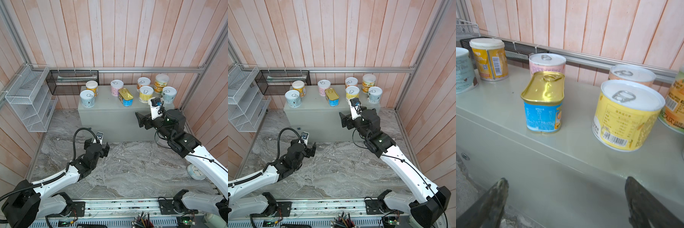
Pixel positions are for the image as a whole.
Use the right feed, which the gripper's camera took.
To fit around the gold-topped tin @ (543, 102), the fingers should spread 4.5 centimeters.
The distance between the camera and the gold-topped tin @ (543, 102) comes out to 15.2 centimeters.
